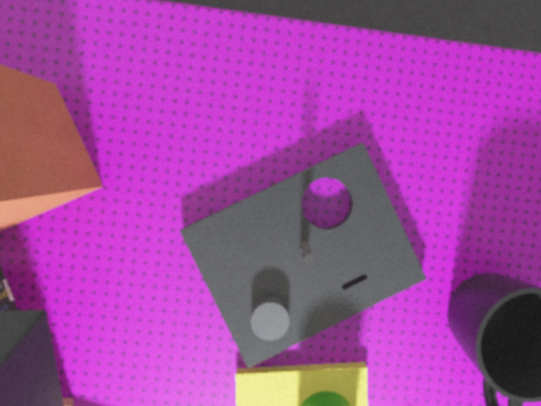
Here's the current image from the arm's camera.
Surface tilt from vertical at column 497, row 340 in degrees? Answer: 89
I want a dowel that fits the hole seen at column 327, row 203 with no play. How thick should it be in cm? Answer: 3.7
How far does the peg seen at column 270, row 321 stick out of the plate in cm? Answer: 1.5
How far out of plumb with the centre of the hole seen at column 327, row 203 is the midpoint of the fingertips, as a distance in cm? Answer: 2.3
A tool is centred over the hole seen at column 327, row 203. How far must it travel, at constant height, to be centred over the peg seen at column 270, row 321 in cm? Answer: 8.9
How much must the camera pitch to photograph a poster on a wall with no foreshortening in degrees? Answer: 85
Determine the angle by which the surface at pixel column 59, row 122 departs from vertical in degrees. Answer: 0
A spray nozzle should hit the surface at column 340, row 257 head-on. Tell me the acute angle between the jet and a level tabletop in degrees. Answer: 90
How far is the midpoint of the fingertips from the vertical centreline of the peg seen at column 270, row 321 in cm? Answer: 7.7
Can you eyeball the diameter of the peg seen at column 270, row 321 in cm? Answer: 2.6
